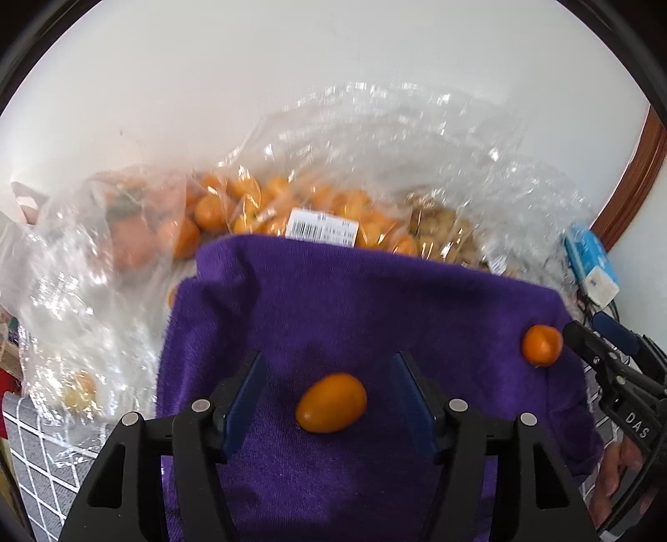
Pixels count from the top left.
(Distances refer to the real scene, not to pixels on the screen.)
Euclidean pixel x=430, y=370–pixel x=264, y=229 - 16.9cm
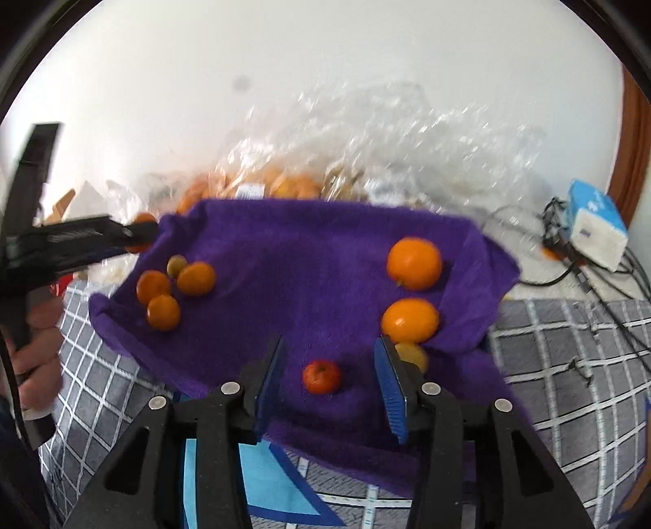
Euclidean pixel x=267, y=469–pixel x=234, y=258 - 20.2cm
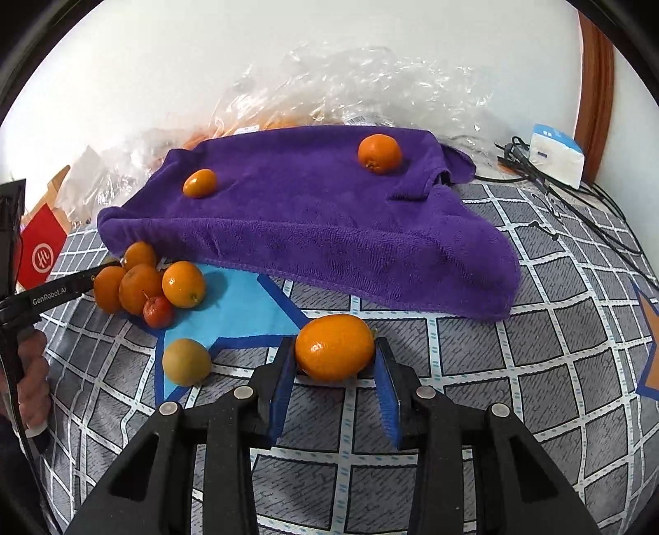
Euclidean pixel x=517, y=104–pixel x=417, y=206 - 39.1cm
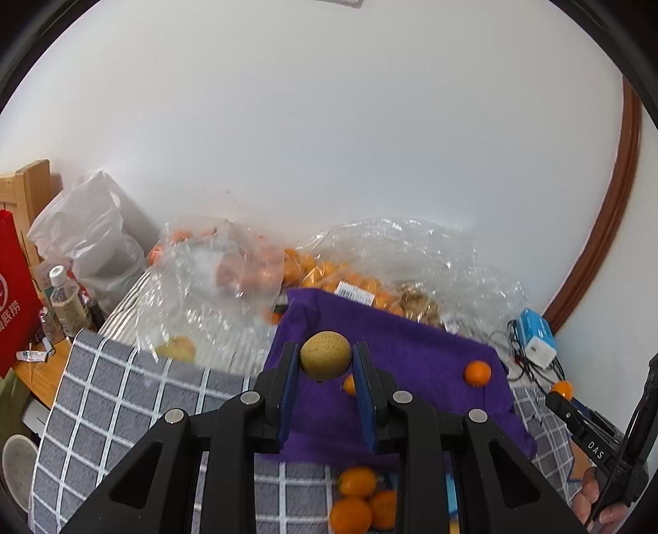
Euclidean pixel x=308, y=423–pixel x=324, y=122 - 40.5cm
